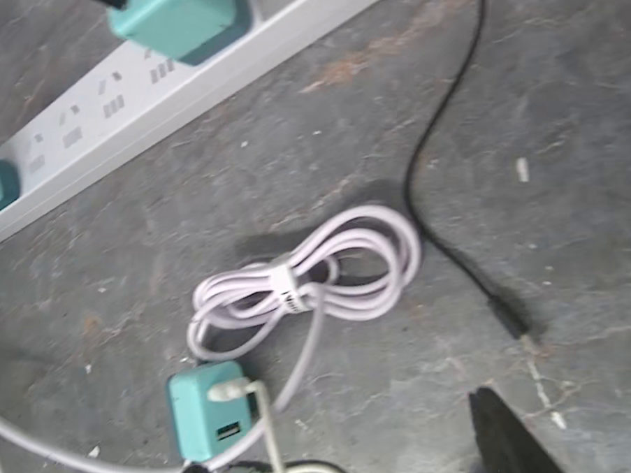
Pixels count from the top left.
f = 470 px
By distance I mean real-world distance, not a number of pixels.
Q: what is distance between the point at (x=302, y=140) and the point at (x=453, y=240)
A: about 9.6 centimeters
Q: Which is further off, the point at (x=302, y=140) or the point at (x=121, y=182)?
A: the point at (x=121, y=182)
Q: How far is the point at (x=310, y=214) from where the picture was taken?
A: about 24.5 centimeters
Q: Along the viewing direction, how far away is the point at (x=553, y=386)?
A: about 18.3 centimeters
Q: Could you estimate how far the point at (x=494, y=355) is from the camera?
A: about 19.5 centimeters
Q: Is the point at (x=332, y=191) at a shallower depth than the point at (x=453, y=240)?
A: no
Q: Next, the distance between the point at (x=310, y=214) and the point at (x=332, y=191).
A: about 1.6 centimeters
